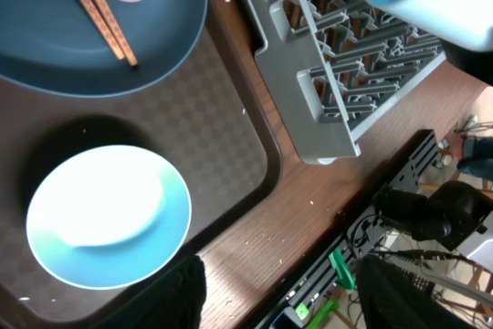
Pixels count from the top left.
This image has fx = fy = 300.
the blue plate at pixel x=48, y=51 fingertip range (cm) ... 26.7
jaw tip to the light blue cup at pixel x=109, y=211 distance (cm) ... 24.1
